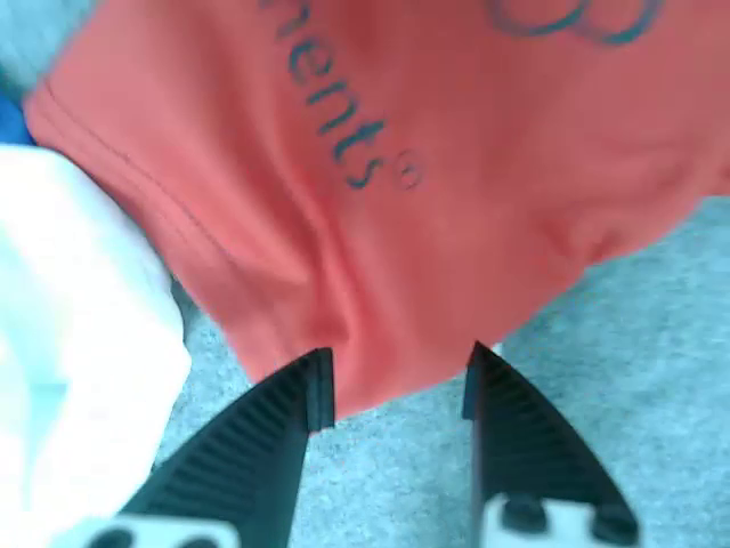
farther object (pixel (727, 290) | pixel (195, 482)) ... pixel (727, 290)
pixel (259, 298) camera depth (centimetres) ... 18.4
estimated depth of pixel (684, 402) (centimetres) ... 21.2
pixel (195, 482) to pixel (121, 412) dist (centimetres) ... 9.8
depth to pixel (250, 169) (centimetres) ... 16.2
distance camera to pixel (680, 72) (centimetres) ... 15.4
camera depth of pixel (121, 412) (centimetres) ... 17.0
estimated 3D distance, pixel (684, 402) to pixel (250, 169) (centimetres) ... 19.5
